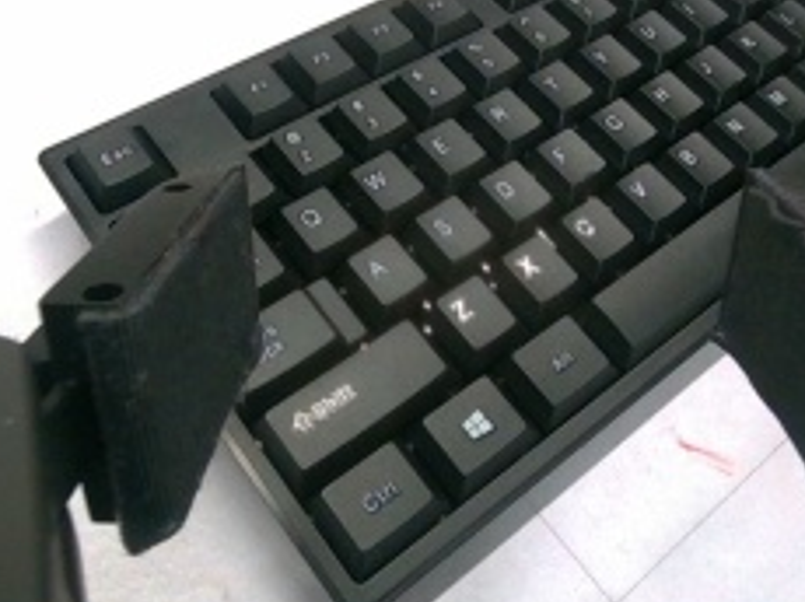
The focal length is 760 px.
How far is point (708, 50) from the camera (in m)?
0.21
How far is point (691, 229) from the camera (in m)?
0.18
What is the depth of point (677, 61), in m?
0.21
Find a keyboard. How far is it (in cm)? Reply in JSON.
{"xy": [495, 141], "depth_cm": 18.8}
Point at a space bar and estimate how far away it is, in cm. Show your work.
Position in the image: (635, 316)
Edge pixels: (655, 256), (699, 311)
Size in the image = sqrt((699 - 655)^2 + (311 - 256)^2) = 70 px
Physical size: about 1.6 cm
Depth = focal length * physical size / size in the image = 760 * 1.6 / 70 = 17.4 cm
